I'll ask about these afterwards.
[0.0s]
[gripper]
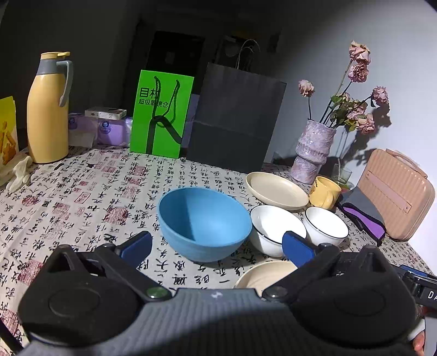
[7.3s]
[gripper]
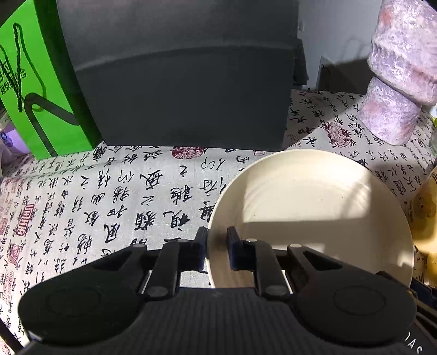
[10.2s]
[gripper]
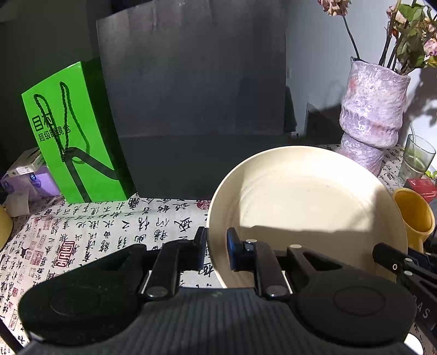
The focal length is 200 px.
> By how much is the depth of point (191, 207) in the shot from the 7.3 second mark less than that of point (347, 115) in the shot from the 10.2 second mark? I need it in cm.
11.5
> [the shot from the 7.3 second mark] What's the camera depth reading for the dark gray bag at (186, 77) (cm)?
18.8
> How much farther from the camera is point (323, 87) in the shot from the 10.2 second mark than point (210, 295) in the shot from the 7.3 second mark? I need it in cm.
100.3
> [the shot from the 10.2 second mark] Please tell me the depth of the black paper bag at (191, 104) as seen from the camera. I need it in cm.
26.7
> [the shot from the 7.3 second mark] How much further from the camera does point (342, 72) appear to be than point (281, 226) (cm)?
64.3
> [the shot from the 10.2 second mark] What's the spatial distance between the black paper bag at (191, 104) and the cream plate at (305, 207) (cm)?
19.9
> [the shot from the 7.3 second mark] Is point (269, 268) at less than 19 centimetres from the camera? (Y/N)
Y
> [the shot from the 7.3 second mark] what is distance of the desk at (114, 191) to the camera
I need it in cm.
23.6
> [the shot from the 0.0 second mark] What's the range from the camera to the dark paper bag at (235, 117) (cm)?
64.7
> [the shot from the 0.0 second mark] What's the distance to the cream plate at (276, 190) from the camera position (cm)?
64.7
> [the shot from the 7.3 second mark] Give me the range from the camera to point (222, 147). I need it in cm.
25.8
